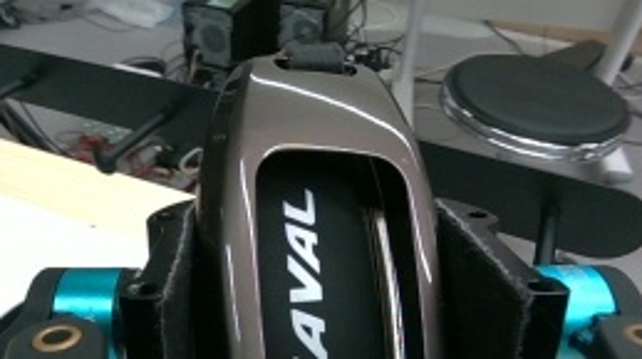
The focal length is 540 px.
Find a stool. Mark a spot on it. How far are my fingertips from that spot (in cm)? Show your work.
Where the fingertips would meet: pixel (302, 253), depth ≈ 11.2 cm
Stool: pixel (536, 105), depth ≈ 92.5 cm
Ahead = object depth - fingertip depth = 92.5 - 11.2 = 81.3 cm
Right of the fingertips ≈ 46.8 cm
Down from the fingertips ≈ -20.8 cm
Distance = sqrt(ahead^2 + right^2 + down^2) = sqrt(81.3^2 + 46.8^2 + (-20.8)^2) = 96.1 cm
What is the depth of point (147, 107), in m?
0.199
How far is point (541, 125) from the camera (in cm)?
88.0
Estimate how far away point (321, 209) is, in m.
0.092
